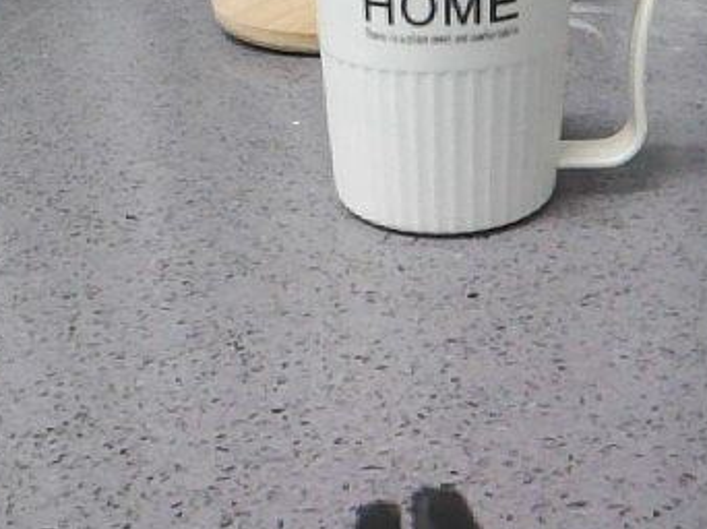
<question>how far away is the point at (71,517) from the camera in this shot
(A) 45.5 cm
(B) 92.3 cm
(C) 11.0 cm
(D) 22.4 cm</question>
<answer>(D)</answer>
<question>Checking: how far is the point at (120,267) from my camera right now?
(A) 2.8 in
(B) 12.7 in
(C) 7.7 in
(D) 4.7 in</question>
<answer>(B)</answer>
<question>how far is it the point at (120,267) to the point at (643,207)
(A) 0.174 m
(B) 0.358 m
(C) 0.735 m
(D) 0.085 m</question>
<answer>(A)</answer>
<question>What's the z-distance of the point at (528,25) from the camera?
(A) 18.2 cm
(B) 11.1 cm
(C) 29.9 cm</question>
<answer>(C)</answer>
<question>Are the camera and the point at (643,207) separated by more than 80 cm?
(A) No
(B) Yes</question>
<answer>(A)</answer>
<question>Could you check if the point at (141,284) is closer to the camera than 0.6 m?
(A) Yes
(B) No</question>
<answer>(A)</answer>
